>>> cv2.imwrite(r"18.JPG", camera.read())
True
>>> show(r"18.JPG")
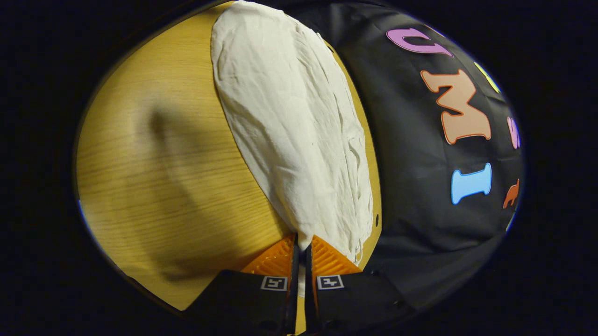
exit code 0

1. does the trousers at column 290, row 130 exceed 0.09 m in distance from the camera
yes
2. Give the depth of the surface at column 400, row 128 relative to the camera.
0.521 m
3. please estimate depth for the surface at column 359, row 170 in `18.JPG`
0.355 m
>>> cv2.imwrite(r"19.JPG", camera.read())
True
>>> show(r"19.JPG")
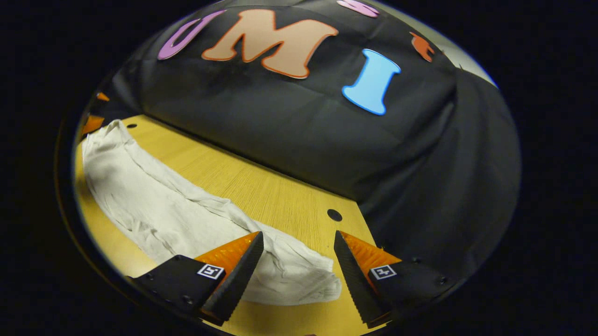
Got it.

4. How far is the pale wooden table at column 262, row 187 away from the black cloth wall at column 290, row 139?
0.191 m
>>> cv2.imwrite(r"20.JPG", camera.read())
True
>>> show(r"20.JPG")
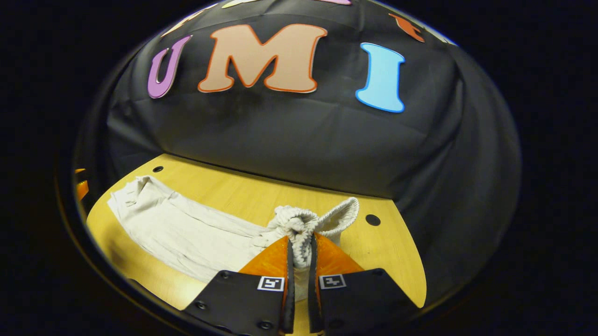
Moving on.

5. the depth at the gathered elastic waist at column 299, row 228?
0.126 m
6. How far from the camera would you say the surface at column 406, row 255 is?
0.377 m
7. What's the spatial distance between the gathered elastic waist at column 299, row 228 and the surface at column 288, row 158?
0.470 m
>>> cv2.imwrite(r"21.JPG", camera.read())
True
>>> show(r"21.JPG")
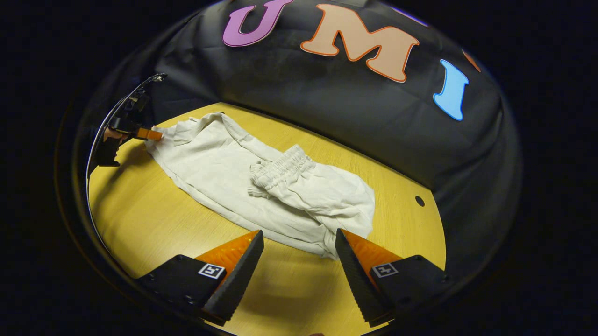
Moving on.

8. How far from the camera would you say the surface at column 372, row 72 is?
0.345 m
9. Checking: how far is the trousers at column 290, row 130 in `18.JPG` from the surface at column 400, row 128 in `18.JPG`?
0.610 m
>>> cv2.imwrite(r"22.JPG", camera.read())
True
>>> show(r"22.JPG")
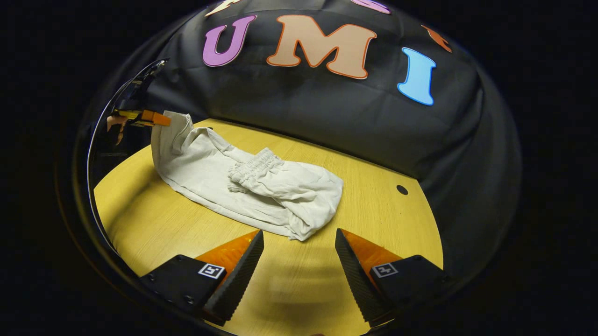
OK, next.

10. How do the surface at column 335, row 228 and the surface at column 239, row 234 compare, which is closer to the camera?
the surface at column 239, row 234
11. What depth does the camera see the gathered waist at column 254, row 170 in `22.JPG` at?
0.326 m
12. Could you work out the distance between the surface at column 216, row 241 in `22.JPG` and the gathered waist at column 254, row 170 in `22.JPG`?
0.193 m
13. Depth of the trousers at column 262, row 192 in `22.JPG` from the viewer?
0.286 m
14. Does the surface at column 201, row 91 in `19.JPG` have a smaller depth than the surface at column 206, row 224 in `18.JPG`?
no
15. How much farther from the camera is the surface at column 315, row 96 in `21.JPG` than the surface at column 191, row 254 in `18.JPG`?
0.413 m
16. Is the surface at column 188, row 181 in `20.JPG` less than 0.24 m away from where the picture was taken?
no
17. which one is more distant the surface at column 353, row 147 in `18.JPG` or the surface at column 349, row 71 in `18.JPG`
the surface at column 349, row 71 in `18.JPG`
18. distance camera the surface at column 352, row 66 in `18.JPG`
0.543 m
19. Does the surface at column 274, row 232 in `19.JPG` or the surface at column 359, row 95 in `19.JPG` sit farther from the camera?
the surface at column 359, row 95 in `19.JPG`
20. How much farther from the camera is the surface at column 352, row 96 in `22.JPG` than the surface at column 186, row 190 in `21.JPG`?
0.212 m
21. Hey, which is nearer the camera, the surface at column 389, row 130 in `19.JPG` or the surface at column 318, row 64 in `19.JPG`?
the surface at column 318, row 64 in `19.JPG`
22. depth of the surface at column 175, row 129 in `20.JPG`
0.462 m
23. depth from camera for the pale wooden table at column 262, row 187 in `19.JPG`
0.421 m
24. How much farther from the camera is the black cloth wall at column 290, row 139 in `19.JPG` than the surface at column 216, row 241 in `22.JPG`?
0.251 m
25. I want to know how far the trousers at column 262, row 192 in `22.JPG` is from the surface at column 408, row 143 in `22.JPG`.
0.570 m
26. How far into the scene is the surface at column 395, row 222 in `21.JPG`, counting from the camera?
0.325 m
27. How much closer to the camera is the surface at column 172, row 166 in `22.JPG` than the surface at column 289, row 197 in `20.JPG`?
0.276 m
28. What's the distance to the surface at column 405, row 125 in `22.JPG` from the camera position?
0.442 m
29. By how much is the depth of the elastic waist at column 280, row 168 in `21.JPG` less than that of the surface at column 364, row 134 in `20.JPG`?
0.212 m
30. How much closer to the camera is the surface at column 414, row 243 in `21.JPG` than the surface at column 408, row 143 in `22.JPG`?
0.202 m
